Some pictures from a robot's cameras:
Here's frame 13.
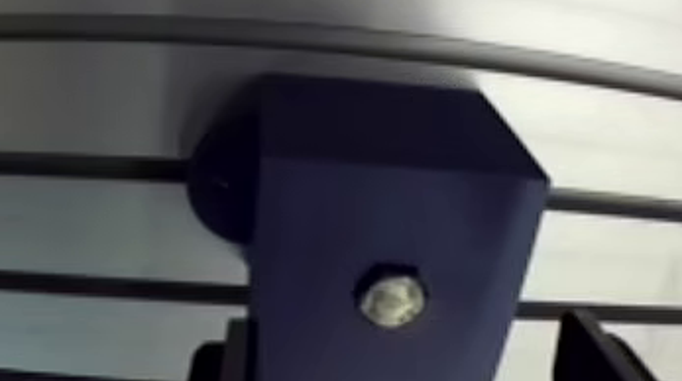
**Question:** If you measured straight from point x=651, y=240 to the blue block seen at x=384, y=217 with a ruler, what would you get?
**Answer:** Just about 5.9 inches.

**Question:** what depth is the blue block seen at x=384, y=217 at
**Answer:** It's about 7.5 inches away.

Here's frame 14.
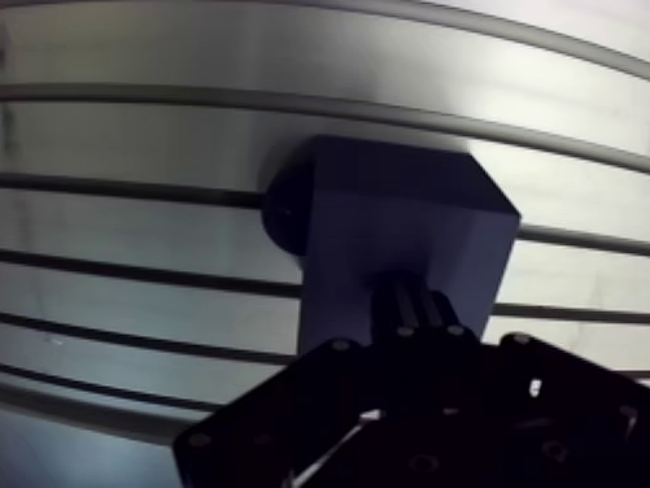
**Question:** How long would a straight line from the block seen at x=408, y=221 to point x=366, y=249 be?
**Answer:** ~0.7 inches

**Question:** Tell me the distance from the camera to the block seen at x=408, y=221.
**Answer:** The camera is 6.7 inches from the block seen at x=408, y=221.

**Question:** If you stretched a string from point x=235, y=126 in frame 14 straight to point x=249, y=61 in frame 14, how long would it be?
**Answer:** My estimate is 1.2 inches.

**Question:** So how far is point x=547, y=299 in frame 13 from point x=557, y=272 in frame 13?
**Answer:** It's about 0.5 inches.

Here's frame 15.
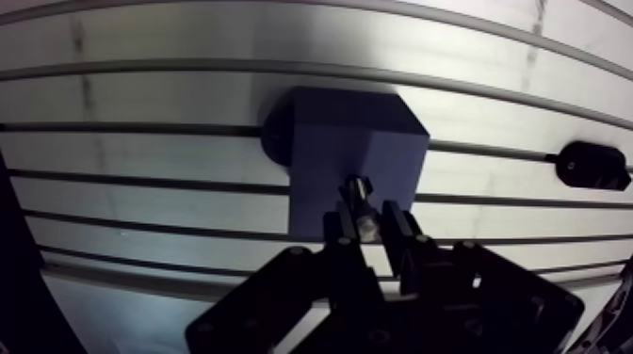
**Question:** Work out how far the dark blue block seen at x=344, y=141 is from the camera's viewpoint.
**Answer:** 7.5 inches from the camera.

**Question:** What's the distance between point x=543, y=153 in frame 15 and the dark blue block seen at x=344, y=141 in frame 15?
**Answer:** I'd say 8.7 inches.

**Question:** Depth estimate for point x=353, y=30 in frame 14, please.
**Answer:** 8.0 inches, roughly.

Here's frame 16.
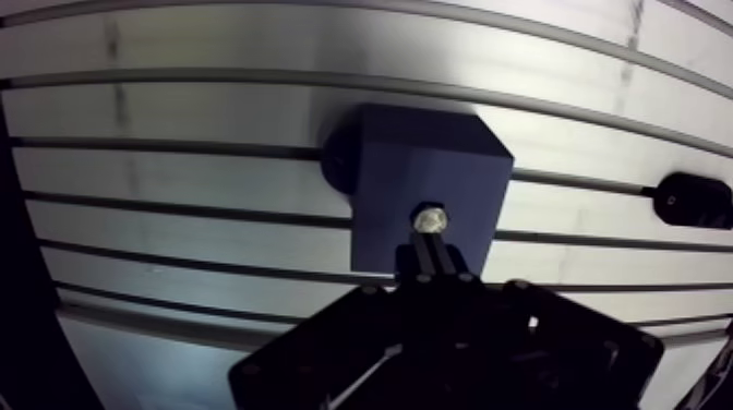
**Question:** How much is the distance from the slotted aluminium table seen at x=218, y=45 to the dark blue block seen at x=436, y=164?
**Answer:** I get 5.8 inches.

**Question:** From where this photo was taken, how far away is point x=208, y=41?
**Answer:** It's 9.1 inches away.

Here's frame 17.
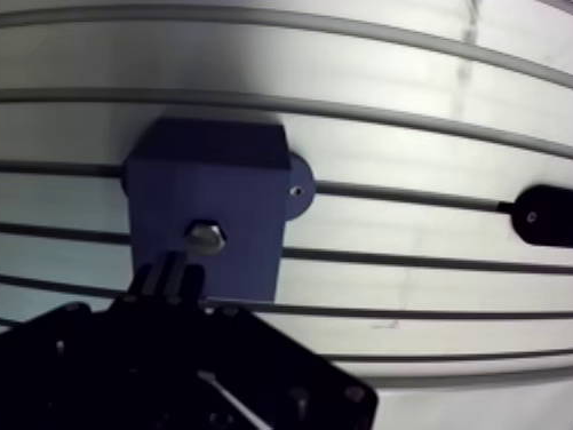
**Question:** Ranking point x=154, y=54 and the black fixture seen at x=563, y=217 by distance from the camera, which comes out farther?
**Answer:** I'd go with the black fixture seen at x=563, y=217.

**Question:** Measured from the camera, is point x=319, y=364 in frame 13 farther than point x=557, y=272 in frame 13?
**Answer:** no

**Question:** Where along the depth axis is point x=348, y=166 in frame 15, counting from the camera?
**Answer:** It's 7.8 inches away.

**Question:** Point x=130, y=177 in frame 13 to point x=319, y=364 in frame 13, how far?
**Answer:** My estimate is 3.9 inches.

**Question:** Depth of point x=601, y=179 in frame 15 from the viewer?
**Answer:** Roughly 9.9 inches.

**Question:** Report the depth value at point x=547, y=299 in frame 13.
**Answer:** Around 11.6 inches.

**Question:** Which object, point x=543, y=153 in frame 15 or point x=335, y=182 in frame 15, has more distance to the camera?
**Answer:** I think point x=543, y=153 in frame 15.

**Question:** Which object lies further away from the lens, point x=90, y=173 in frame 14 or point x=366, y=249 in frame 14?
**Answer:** Point x=90, y=173 in frame 14.

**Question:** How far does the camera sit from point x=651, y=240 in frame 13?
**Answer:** Point x=651, y=240 in frame 13 sits about 11.3 inches away.

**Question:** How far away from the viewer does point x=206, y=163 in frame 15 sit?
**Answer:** It's roughly 10.9 inches from the lens.

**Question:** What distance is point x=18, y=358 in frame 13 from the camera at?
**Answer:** It's roughly 11.2 inches from the lens.

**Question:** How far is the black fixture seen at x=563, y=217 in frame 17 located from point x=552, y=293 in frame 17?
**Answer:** Roughly 3.8 inches in a straight line.

